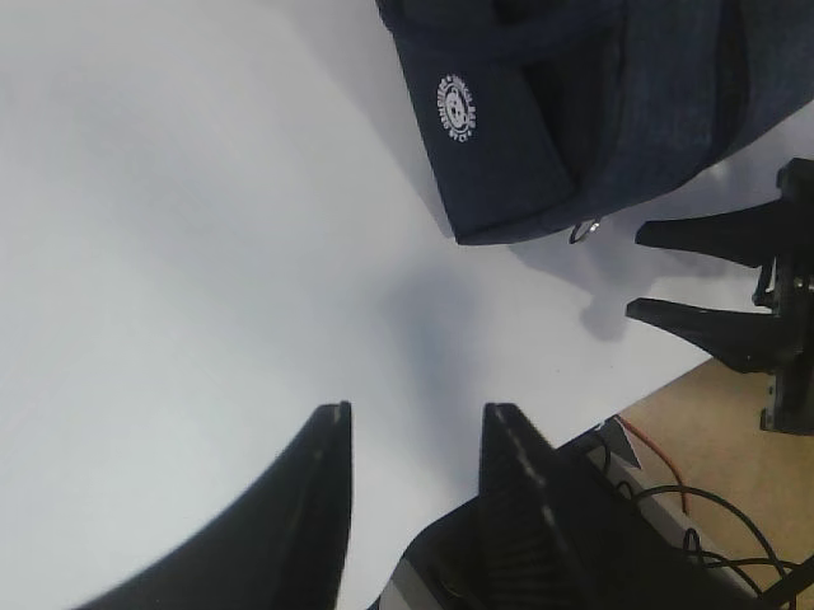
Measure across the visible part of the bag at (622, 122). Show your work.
Real size ≈ 18.1 cm
Opposite edges: (417, 122), (780, 122)
Size in pixels = 780 − 417 = 363 px
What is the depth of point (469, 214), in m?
0.351
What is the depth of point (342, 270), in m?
0.361
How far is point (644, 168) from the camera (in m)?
0.254
